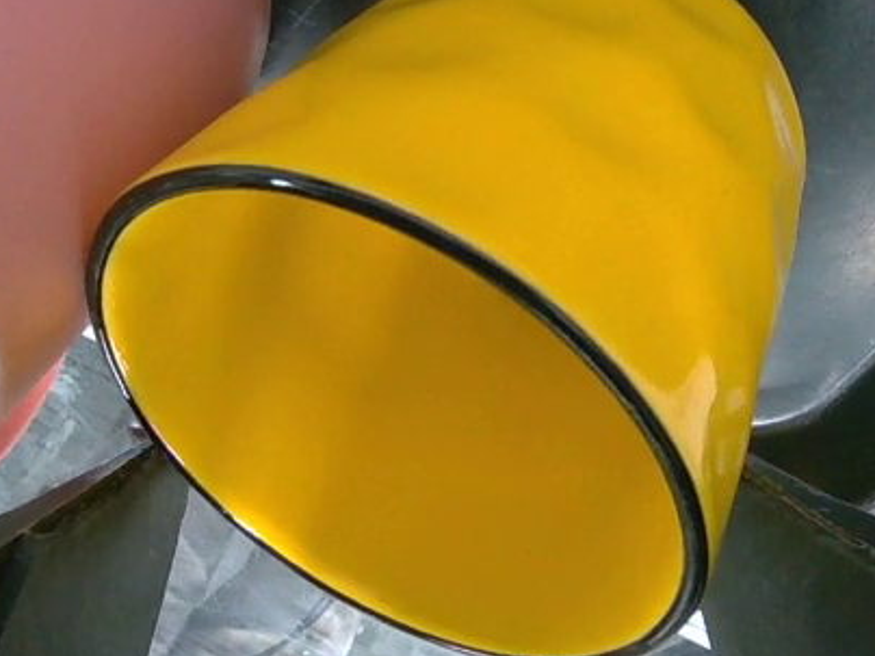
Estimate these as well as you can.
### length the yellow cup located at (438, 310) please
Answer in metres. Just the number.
0.108

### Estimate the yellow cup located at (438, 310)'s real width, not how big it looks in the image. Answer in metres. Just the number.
0.075

